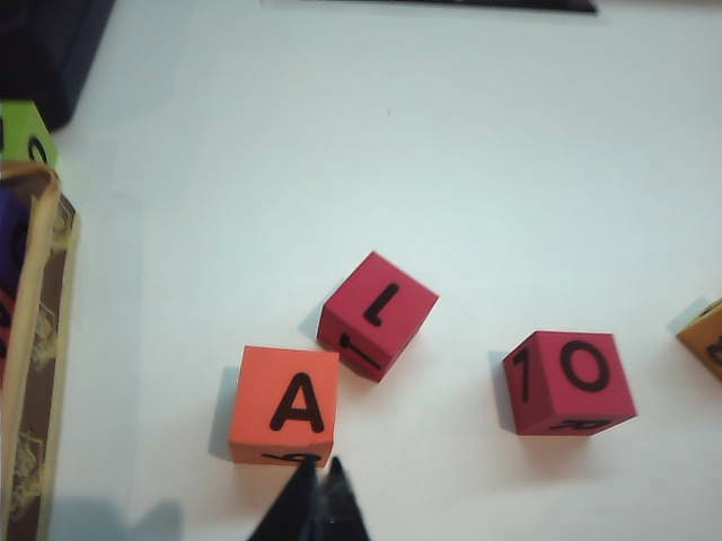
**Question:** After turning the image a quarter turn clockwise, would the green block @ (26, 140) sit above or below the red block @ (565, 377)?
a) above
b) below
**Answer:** a) above

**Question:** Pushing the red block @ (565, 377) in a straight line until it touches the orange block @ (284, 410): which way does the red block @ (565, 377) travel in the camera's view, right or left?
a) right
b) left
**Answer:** b) left

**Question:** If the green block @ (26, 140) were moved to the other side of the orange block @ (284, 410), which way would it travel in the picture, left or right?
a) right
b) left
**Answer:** a) right

